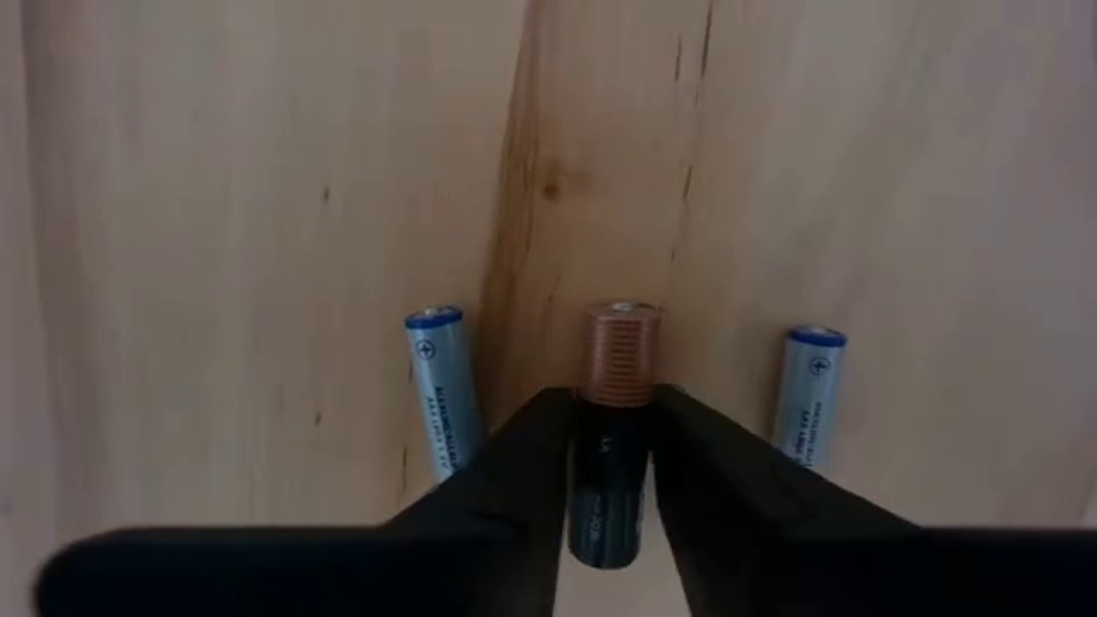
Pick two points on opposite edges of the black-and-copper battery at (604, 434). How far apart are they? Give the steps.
Physical span ≈ 1.1 cm
Endpoints: (575, 432), (644, 437)
Span in pixels = √((644 - 575)² + (437 - 432)²) = 69 px
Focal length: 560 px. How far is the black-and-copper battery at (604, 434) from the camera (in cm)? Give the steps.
Distance from the camera = focal length · physical span / span in pixels = 560 · 1.1 / 69 = 8.9 cm
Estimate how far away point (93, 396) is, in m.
0.099
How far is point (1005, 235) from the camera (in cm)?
10.3
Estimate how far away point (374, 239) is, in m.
0.096
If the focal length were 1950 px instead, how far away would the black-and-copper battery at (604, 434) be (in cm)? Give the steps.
Distance from the camera = focal length · physical span / span in pixels = 1950 · 1.1 / 69 = 31.1 cm
